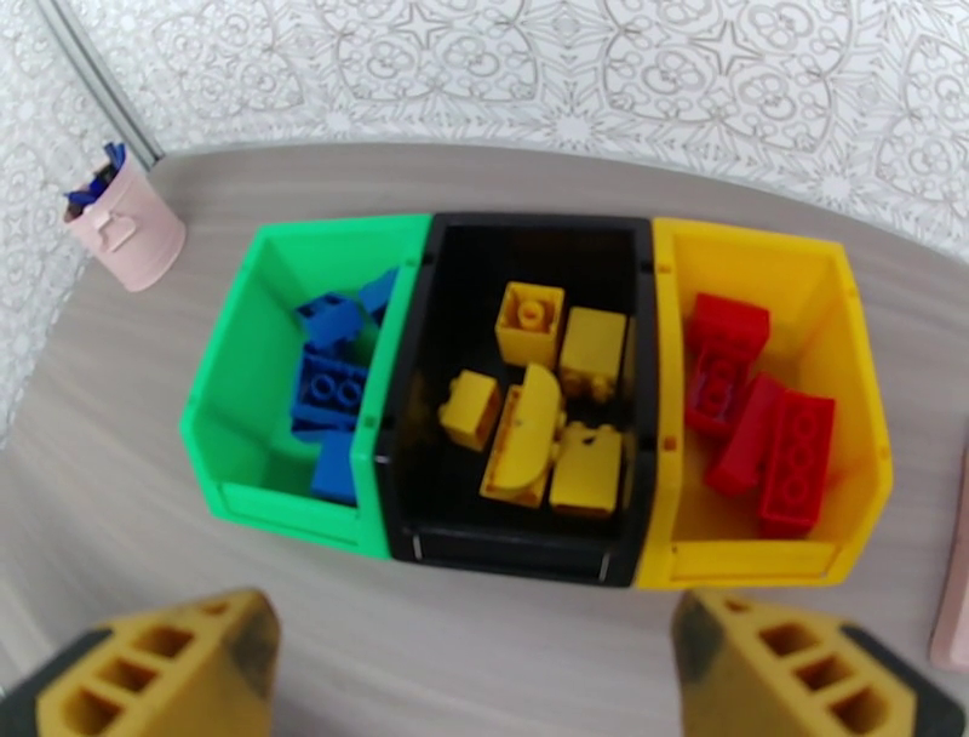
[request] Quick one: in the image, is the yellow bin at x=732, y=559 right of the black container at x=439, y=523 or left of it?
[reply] Right.
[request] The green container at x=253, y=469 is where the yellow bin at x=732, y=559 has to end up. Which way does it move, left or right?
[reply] Left.
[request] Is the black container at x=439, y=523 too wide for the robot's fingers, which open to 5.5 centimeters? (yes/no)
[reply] Yes.
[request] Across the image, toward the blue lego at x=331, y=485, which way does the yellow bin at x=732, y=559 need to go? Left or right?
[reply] Left.
